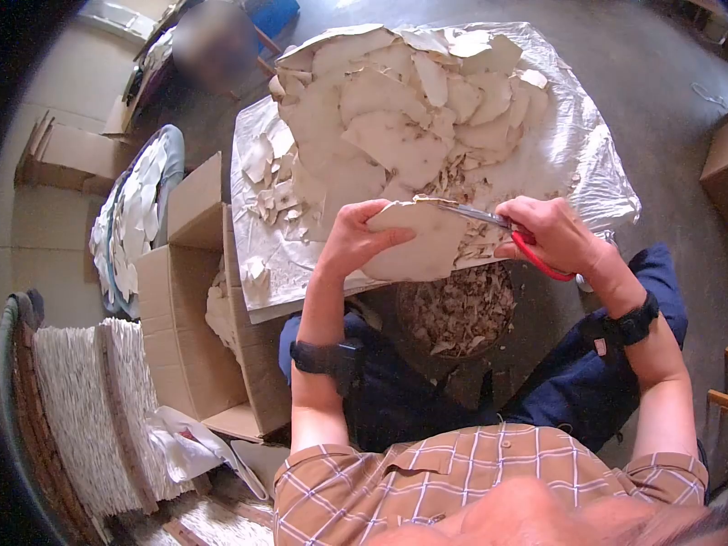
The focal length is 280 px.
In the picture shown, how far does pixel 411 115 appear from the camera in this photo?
36.4 cm

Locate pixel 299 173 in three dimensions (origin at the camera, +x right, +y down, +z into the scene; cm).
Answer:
(-13.4, -20.0, 53.1)

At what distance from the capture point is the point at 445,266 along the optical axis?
34.5cm

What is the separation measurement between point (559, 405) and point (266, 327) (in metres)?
0.630

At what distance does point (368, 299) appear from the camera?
2.488 ft

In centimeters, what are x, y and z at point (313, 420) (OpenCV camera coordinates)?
(-6.9, 18.4, 31.6)

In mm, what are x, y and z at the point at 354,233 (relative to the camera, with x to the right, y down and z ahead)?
(-11, -42, 299)

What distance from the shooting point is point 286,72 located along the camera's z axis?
350 mm

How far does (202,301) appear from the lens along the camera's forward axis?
2.948 feet

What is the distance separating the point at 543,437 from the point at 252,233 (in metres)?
0.663

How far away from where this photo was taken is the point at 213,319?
0.905 meters

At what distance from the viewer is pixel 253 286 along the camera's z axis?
600mm

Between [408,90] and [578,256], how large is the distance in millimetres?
317

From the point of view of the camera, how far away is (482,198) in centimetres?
42.0

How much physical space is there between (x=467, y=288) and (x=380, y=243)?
41.5cm

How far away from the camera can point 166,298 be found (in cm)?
79.7
